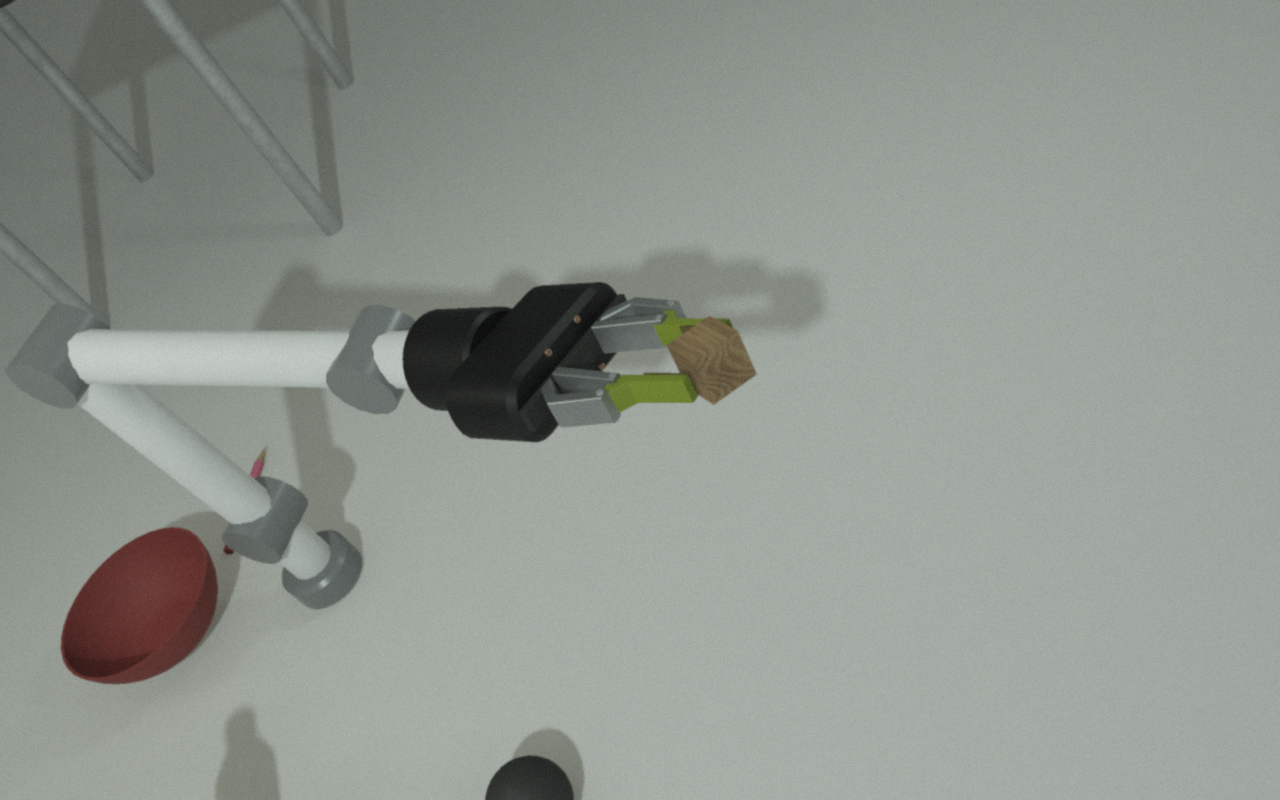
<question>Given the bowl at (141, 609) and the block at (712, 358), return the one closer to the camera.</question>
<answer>The block</answer>
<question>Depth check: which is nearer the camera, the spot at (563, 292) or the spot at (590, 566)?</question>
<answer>The spot at (563, 292)</answer>
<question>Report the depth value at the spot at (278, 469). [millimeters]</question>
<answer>1247 mm</answer>
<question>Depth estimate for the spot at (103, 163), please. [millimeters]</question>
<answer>1952 mm</answer>
